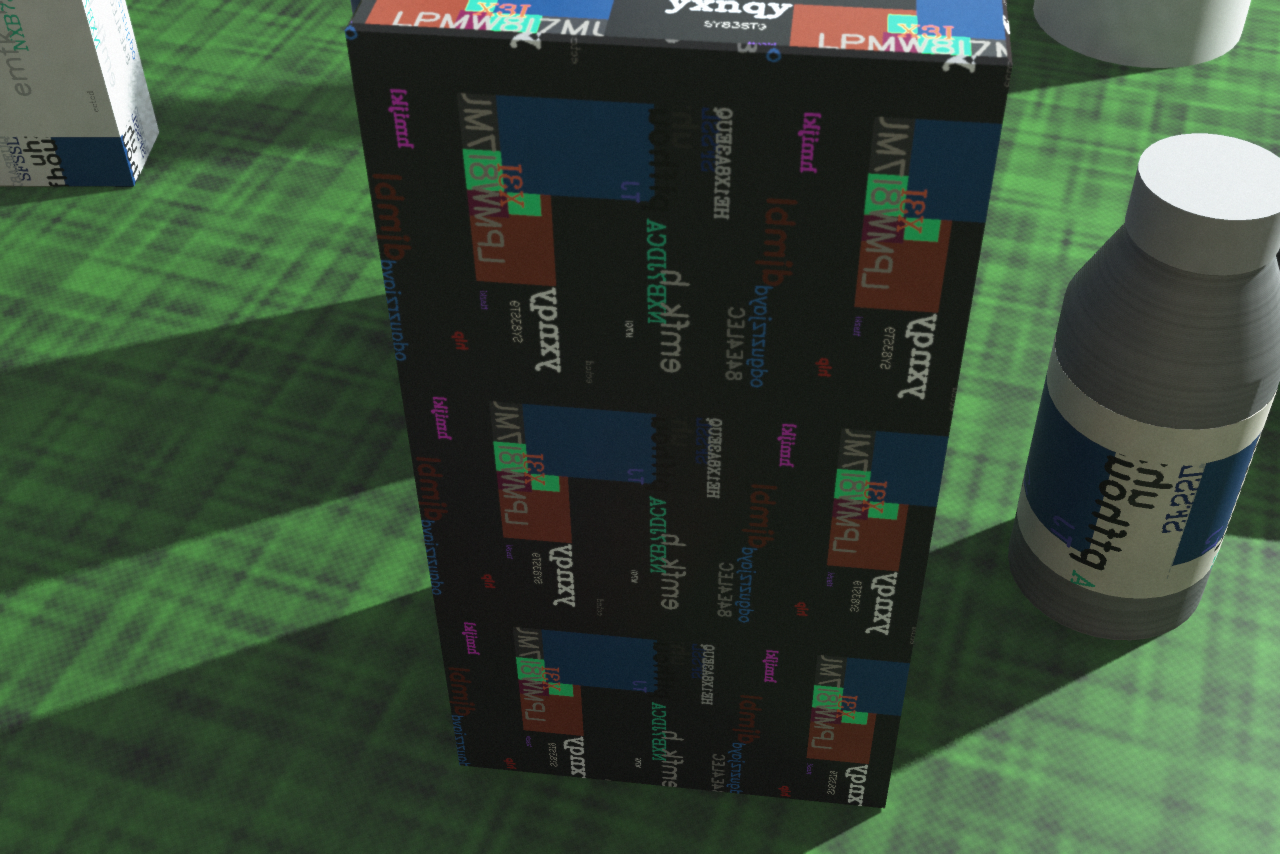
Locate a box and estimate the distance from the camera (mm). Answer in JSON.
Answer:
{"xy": [680, 363], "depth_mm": 250}

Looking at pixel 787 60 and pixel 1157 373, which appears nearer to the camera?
pixel 787 60

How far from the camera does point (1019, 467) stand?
40.3 centimetres

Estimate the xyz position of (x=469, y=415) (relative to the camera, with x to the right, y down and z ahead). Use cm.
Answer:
(-2.9, -0.2, 26.4)

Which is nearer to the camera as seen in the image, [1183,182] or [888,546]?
[888,546]

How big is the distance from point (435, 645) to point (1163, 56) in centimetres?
35.0

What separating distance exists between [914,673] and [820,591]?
8.2 centimetres

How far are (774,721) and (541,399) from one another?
0.094 m

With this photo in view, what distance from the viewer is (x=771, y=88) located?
8.42 inches

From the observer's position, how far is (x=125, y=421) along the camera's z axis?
420mm

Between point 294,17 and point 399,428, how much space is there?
0.239 meters

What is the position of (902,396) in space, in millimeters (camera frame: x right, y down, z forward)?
(42, -5, 249)

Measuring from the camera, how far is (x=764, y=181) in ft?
0.736

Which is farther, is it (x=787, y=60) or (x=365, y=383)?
(x=365, y=383)

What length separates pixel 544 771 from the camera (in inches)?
13.15

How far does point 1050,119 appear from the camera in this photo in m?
0.527

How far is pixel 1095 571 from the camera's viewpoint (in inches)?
13.71

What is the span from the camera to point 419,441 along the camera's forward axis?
10.63 inches
